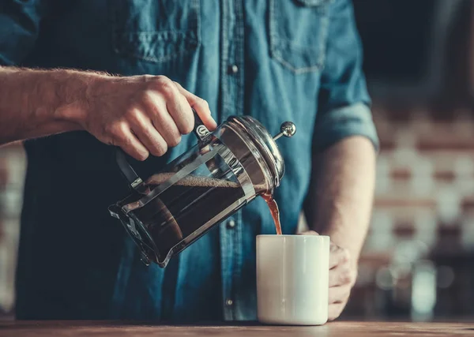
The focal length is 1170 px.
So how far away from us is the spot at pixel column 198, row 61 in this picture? 1.54 metres.
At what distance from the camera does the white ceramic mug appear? 1.29 metres.
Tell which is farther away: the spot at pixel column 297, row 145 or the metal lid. The spot at pixel column 297, row 145.
